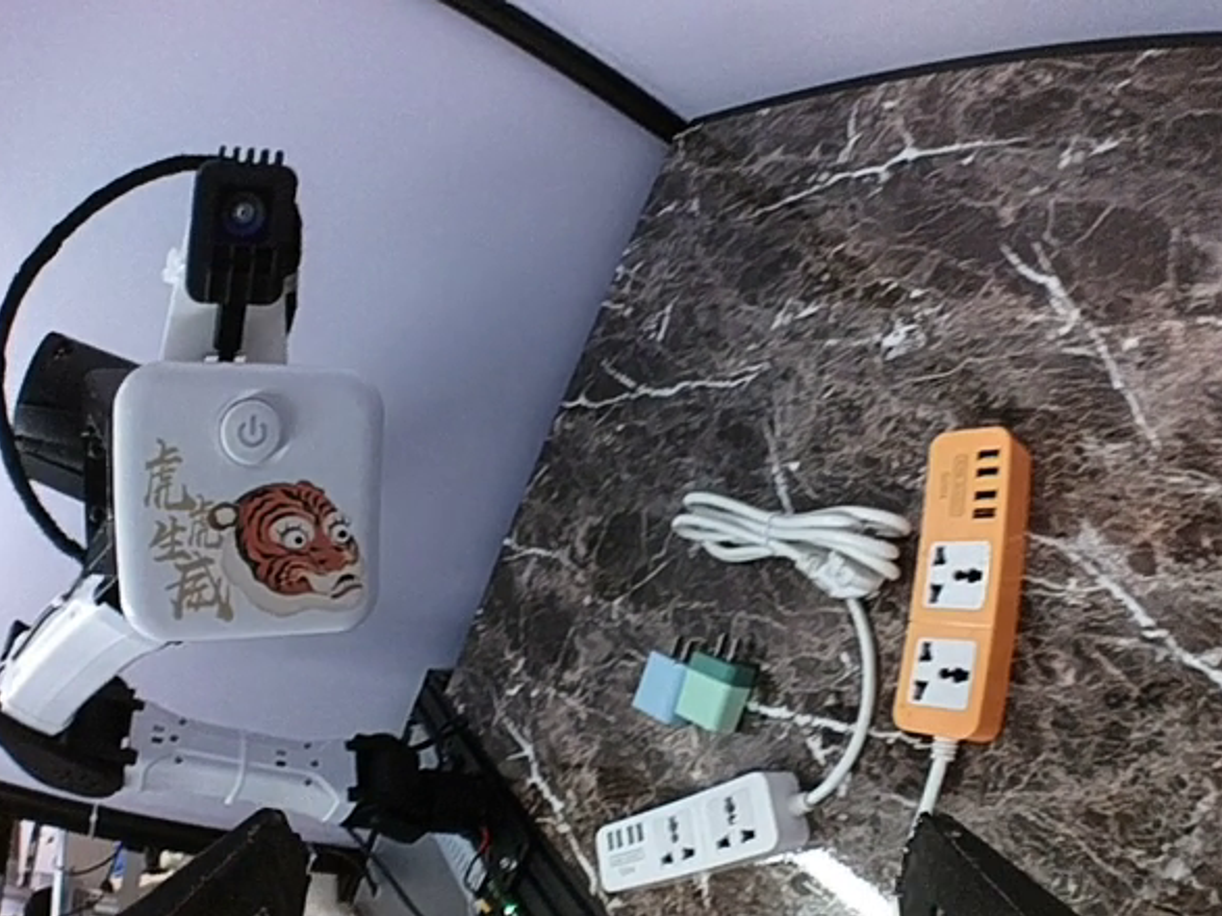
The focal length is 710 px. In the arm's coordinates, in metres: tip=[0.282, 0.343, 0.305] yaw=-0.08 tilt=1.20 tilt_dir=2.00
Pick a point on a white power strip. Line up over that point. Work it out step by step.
White power strip: pixel (731, 823)
Spot straight below the gripper: (1111, 802)
Gap right in the picture ≈ -0.211 m
Gap up in the picture ≈ 0.022 m, ignoring height (the point only appears below the landing spot because of the viewpoint)
Picture right, in the arm's axes = (cos(yaw), sin(yaw)) = (cos(-0.08), sin(-0.08)) = (0.997, -0.080)
Picture up, in the arm's axes = (-sin(yaw), cos(yaw)) = (0.080, 0.997)
Move = gap right × picture right + gap up × picture up = -0.211 × (0.997, -0.080) + 0.022 × (0.080, 0.997) = (-0.209, 0.039) m
Target = tip + move = (0.282, 0.343) + (-0.209, 0.039) = (0.073, 0.382) m
Distance to move = √((-0.209)² + 0.039²) = 0.213 m
Already lined up (within 0.02 m)? 0.213 ≥ 0.02, so no
